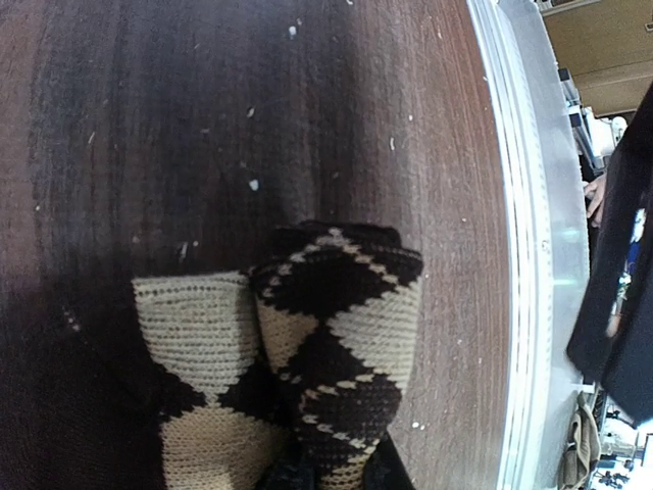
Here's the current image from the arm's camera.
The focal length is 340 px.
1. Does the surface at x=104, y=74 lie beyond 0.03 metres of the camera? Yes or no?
Yes
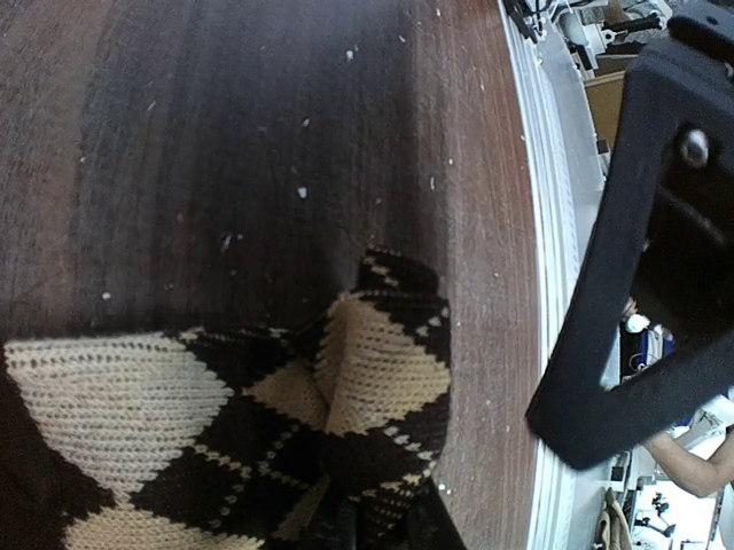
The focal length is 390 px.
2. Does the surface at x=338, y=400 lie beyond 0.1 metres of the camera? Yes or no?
No
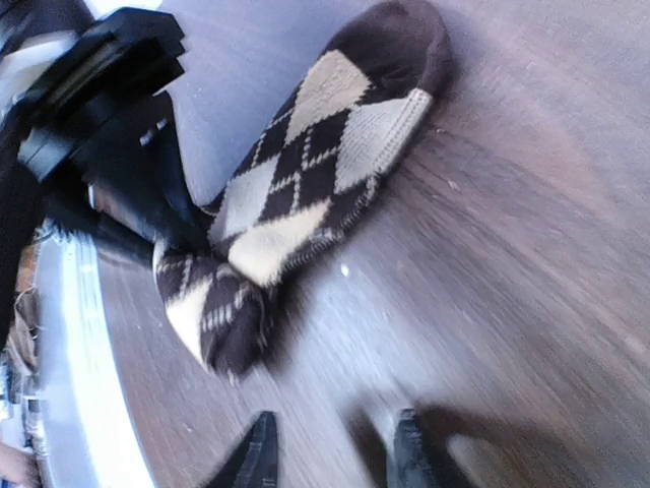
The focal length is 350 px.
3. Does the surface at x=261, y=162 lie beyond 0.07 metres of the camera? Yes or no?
Yes
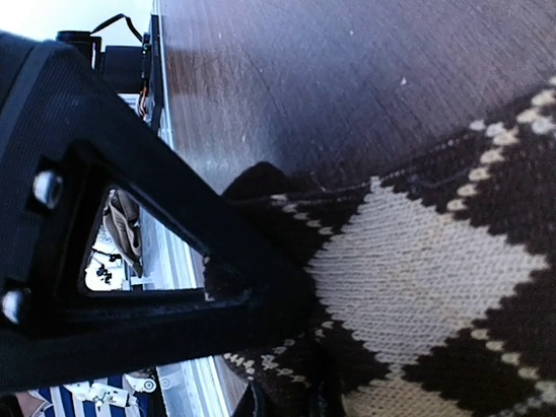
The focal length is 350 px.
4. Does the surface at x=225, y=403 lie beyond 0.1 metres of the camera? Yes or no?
Yes
